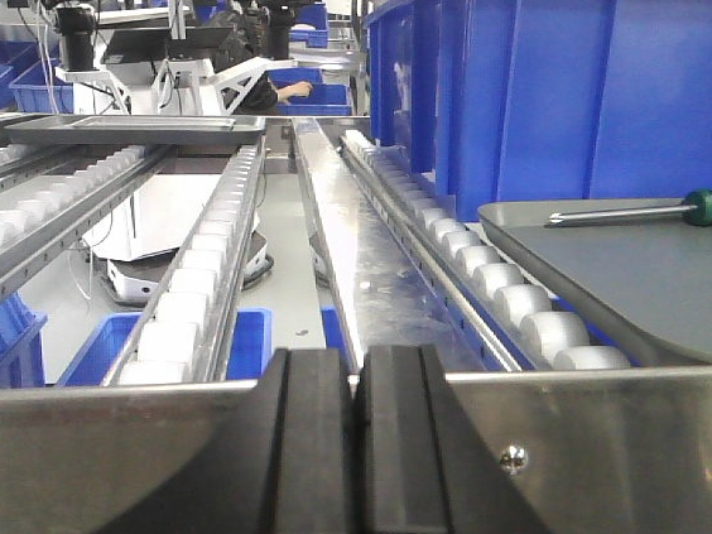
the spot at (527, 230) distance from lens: 402 mm.
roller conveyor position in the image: (205, 273)
